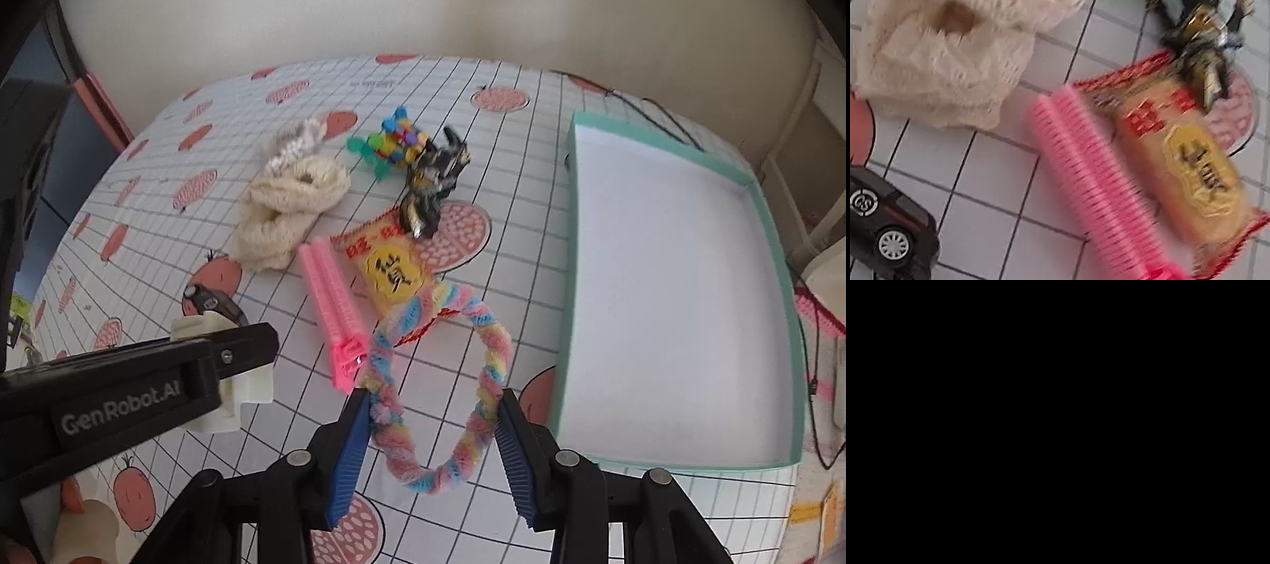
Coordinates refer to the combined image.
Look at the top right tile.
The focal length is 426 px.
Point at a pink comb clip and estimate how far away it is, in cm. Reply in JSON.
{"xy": [1101, 189], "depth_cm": 15.3}
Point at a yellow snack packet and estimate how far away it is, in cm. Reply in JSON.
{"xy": [1184, 169], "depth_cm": 15.9}
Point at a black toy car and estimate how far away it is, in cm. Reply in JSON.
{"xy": [855, 211], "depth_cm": 12.5}
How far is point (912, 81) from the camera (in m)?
0.15
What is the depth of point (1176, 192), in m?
0.16
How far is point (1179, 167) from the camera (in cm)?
15.8
